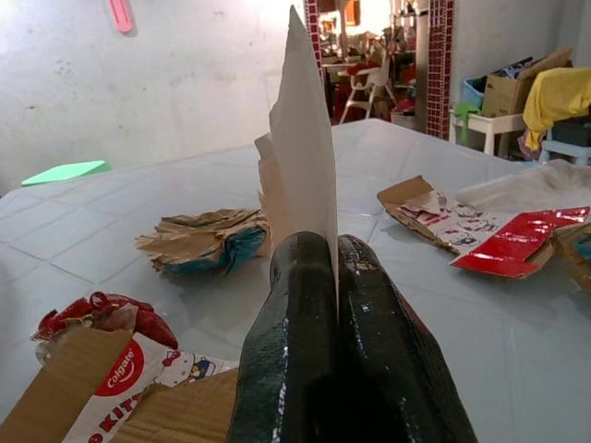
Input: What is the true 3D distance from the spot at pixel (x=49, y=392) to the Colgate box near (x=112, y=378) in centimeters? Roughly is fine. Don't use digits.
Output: three centimetres
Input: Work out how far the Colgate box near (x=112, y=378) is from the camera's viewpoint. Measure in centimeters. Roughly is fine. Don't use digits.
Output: twenty-one centimetres
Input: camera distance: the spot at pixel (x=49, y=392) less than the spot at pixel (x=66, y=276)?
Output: yes
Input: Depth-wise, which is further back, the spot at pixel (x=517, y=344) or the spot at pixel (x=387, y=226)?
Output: the spot at pixel (x=387, y=226)
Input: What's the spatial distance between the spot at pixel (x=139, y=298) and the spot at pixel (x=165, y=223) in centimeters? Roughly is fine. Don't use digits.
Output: nine centimetres
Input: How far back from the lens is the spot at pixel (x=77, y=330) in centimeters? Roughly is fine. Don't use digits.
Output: twenty-three centimetres
